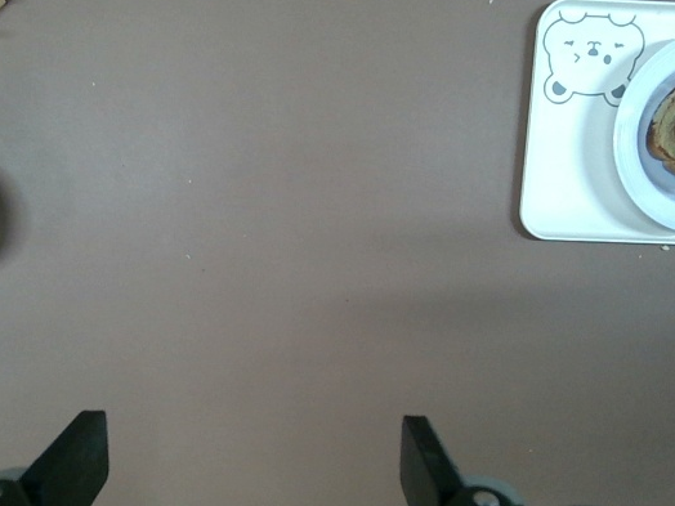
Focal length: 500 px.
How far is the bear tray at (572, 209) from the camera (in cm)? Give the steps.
Physical size ≈ 27.0 cm
Edge pixels: (607, 241), (616, 0)
Apparent size = √((616 - 607)² + (241 - 0)²) = 241 px
Depth = focal length × physical size / apparent size = 500 × 27.0 / 241 = 56.0 cm
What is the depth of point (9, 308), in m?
0.57
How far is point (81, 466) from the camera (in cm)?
13.2
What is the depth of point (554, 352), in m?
0.60
